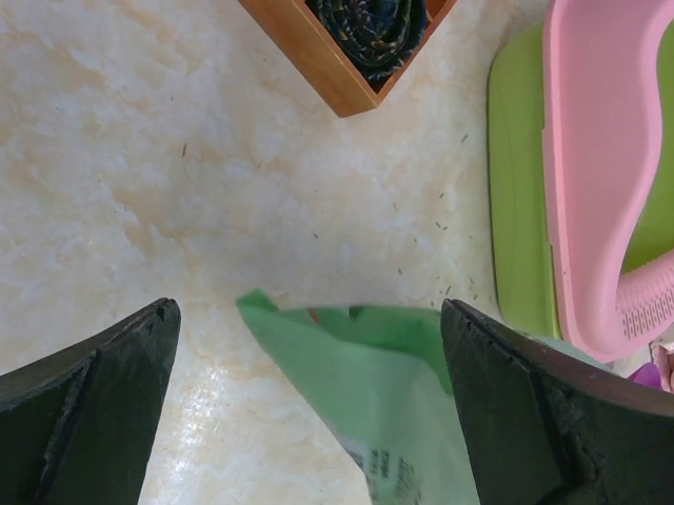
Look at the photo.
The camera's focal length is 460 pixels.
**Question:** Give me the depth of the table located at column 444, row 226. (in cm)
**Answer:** Estimated at 45.0 cm.

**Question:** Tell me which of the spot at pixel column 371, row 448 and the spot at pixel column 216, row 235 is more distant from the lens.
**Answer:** It would be the spot at pixel column 216, row 235.

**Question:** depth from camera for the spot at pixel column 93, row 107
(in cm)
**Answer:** I'd estimate 27.0 cm.

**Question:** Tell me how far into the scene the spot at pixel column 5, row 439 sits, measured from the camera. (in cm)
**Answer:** 6.2 cm from the camera.

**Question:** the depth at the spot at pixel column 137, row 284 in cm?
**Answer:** 29.3 cm, roughly.

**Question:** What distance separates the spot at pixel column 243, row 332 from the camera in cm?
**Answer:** It's about 33.8 cm away.

